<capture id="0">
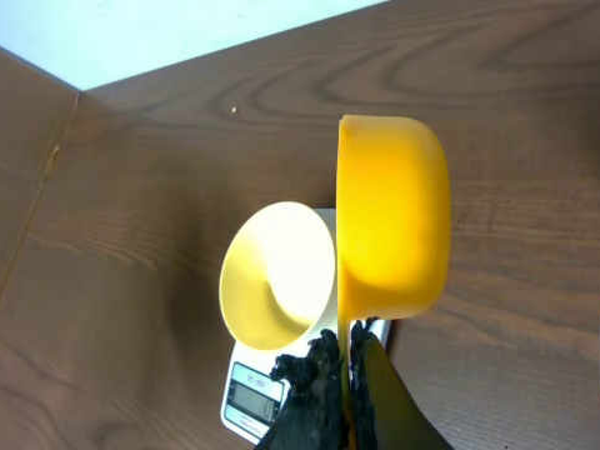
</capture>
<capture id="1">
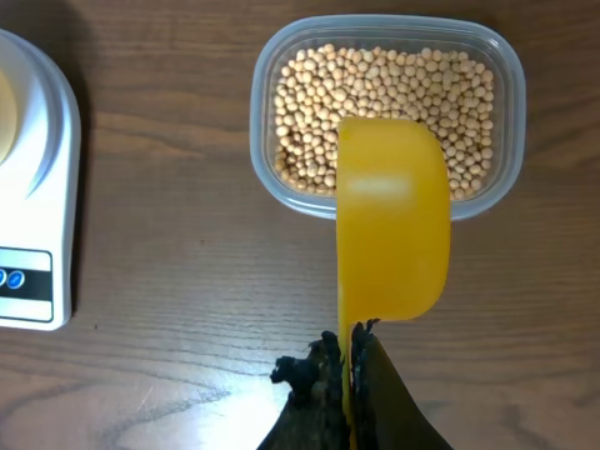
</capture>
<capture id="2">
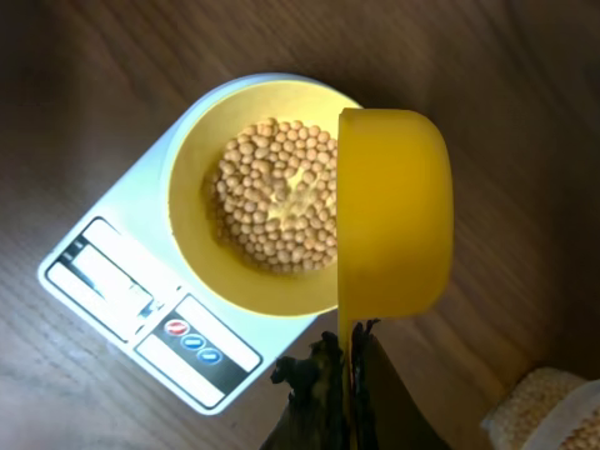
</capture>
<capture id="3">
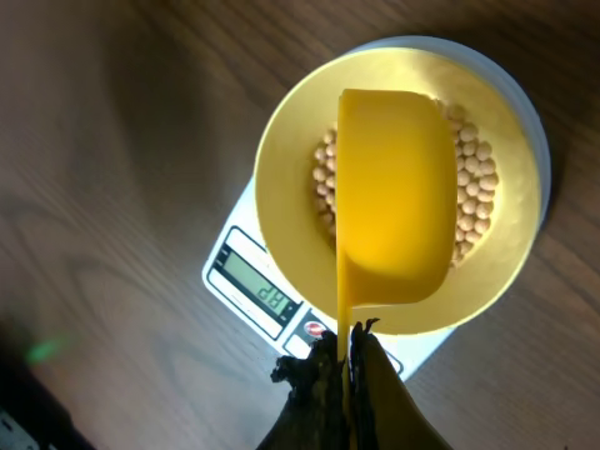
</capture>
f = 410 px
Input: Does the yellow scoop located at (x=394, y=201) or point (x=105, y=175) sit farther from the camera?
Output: Checking the yellow scoop located at (x=394, y=201) against point (x=105, y=175), the farther from the camera turns out to be point (x=105, y=175).
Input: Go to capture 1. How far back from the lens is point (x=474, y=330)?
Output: Relative to the camera, point (x=474, y=330) sits at a depth of 29.6 centimetres.
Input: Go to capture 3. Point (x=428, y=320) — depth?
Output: The z-distance from the camera to point (x=428, y=320) is 16.9 centimetres.
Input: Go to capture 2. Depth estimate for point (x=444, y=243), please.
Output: Point (x=444, y=243) appears at a camera distance of 9.6 centimetres.
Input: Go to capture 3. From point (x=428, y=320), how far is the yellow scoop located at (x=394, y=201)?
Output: Measured in 3D, the distance from point (x=428, y=320) to the yellow scoop located at (x=394, y=201) is 9.2 centimetres.
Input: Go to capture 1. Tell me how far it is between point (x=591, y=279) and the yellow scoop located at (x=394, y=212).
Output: The segment joining point (x=591, y=279) and the yellow scoop located at (x=394, y=212) has a length of 27.8 centimetres.
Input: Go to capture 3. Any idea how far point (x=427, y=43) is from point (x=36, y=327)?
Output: From point (x=427, y=43) to point (x=36, y=327) it is 43.4 centimetres.
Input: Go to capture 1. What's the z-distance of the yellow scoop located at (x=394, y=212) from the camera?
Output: Relative to the camera, the yellow scoop located at (x=394, y=212) sits at a depth of 9.4 centimetres.
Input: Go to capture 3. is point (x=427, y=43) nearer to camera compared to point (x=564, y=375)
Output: Yes
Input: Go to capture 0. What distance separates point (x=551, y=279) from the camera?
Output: Measured from the camera, point (x=551, y=279) is 27.1 centimetres away.
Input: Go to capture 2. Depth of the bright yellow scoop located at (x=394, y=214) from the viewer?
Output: The bright yellow scoop located at (x=394, y=214) sits 9.5 centimetres from the camera.
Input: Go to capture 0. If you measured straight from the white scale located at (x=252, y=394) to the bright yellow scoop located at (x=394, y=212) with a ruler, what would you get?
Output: The bright yellow scoop located at (x=394, y=212) lies at a distance from the white scale located at (x=252, y=394) of about 33.0 centimetres.
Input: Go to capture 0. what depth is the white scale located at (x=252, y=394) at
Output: The camera is separated from the white scale located at (x=252, y=394) by 37.8 centimetres.
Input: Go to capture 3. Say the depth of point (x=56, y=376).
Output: Point (x=56, y=376) is at a depth of 41.9 centimetres.
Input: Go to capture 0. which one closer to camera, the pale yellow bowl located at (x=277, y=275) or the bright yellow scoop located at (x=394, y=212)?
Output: Looking at the pale yellow bowl located at (x=277, y=275) and the bright yellow scoop located at (x=394, y=212), the camera sits closer to the bright yellow scoop.
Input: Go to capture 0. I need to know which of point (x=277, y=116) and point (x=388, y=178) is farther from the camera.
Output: Between point (x=388, y=178) and point (x=277, y=116), the one that lies farther from the camera is point (x=277, y=116).
